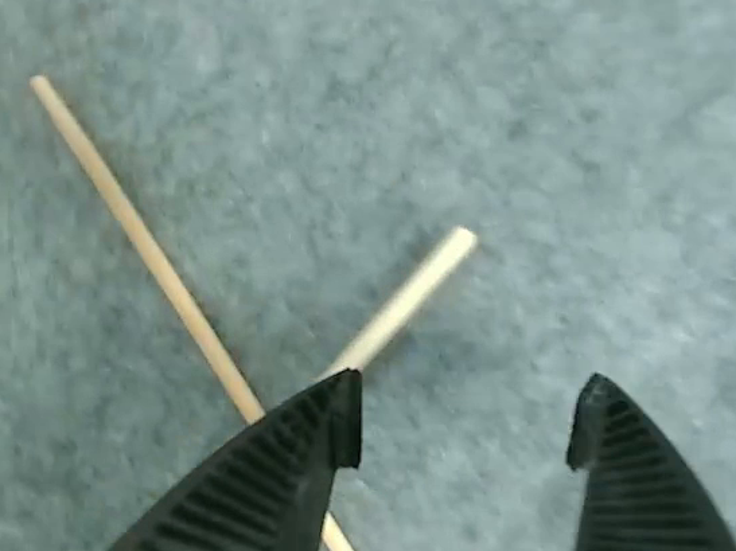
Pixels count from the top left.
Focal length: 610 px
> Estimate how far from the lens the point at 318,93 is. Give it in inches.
6.7 in
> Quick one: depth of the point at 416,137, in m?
0.164 m
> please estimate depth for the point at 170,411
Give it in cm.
19.6 cm
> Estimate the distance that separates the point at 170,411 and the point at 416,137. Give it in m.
0.115 m
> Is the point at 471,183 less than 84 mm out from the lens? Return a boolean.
false
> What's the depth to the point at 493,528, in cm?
16.9 cm
